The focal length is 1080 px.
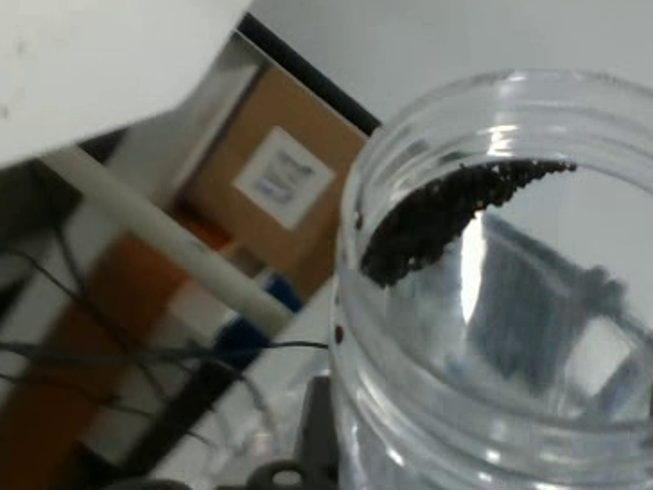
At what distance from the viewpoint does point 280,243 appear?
1.383 metres

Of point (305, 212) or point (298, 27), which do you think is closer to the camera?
point (298, 27)

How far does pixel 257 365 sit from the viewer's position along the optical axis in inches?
40.04

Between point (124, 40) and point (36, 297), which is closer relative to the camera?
point (124, 40)

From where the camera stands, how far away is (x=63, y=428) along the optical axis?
1.377m

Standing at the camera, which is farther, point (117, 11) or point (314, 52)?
point (314, 52)

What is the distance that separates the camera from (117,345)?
1321mm

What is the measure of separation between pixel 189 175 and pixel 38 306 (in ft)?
0.822

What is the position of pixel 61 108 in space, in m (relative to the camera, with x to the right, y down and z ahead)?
(-0.151, -0.078, 0.625)

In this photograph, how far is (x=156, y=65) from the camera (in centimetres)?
71.4

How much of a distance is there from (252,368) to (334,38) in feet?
1.116

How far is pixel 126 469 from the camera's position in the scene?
1461mm

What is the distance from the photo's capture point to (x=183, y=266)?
1.202m

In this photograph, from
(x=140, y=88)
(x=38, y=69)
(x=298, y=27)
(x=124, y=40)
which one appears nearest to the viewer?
(x=38, y=69)

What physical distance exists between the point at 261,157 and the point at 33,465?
1.629ft

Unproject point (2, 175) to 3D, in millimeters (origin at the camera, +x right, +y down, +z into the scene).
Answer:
(-434, -93, 1469)

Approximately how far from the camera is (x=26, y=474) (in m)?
1.403

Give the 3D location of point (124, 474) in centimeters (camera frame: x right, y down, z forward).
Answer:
(-27.5, 31.4, 147.0)

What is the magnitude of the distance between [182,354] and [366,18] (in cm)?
38.8

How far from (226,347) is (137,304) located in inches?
5.47

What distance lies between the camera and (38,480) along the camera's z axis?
140.6cm

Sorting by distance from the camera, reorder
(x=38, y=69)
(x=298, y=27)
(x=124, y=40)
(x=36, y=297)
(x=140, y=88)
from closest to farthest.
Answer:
1. (x=38, y=69)
2. (x=124, y=40)
3. (x=140, y=88)
4. (x=298, y=27)
5. (x=36, y=297)

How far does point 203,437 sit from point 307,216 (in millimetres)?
508
